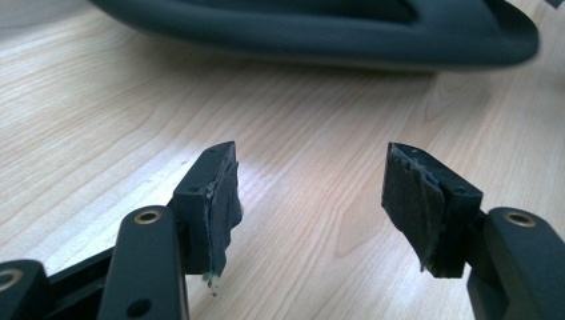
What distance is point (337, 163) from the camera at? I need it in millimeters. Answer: Roughly 180 millimeters
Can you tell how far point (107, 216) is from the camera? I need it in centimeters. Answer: Roughly 13.4 centimeters
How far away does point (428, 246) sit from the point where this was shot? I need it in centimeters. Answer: Roughly 7.7 centimeters
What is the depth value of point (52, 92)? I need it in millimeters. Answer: Roughly 153 millimeters
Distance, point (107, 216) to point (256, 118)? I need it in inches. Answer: Roughly 3.7 inches
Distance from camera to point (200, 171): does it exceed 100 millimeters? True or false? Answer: False
